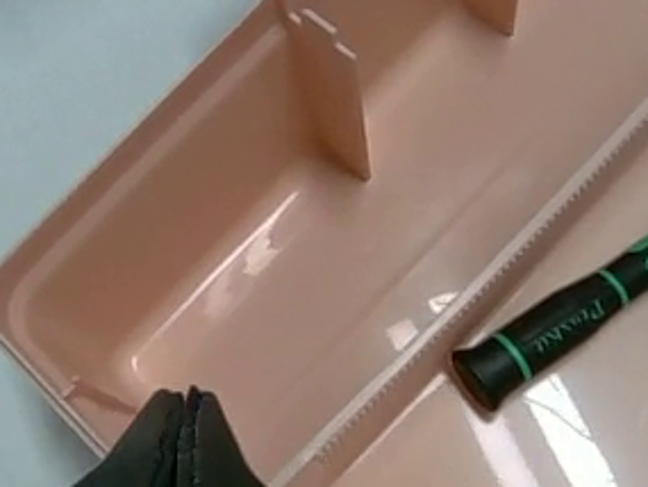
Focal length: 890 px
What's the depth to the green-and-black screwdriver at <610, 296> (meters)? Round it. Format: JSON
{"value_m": 0.26}
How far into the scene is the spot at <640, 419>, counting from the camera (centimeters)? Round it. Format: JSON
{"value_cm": 25}
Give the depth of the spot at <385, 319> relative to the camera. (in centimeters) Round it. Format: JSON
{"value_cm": 40}
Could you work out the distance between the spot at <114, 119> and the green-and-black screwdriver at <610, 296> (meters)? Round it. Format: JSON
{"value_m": 0.28}
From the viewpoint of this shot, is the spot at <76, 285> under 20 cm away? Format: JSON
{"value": false}
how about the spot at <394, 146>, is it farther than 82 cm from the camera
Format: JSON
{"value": false}
